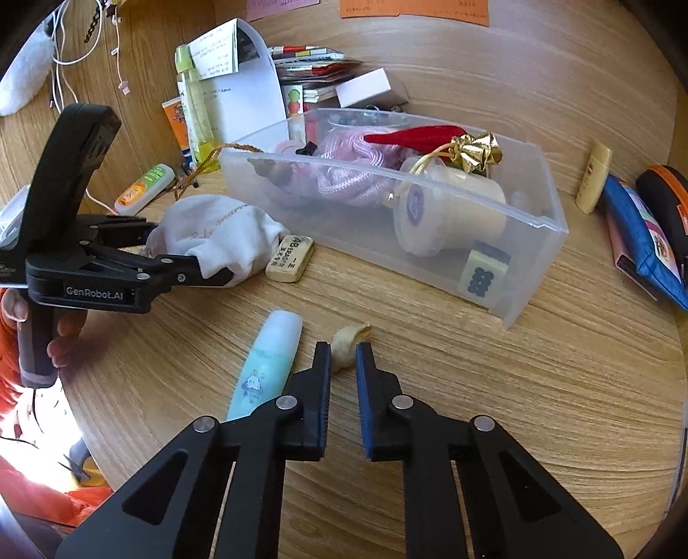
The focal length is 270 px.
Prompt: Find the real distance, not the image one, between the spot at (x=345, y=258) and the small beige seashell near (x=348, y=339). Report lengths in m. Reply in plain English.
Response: Going straight from the spot at (x=345, y=258) to the small beige seashell near (x=348, y=339) covers 0.078 m.

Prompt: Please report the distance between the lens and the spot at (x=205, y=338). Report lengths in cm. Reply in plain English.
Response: The spot at (x=205, y=338) is at a depth of 15.4 cm.

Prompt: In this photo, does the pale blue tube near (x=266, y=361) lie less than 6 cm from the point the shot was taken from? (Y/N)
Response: N

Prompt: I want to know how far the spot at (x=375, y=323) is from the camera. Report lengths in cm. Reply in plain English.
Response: Seen from the camera, the spot at (x=375, y=323) lies at a depth of 15.5 cm.

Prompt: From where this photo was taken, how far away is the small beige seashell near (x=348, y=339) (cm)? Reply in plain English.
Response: The range from the camera to the small beige seashell near (x=348, y=339) is 13.3 cm.

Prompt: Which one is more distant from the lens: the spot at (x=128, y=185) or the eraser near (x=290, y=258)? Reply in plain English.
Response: Comparing the eraser near (x=290, y=258) and the spot at (x=128, y=185), the more distant object is the spot at (x=128, y=185).

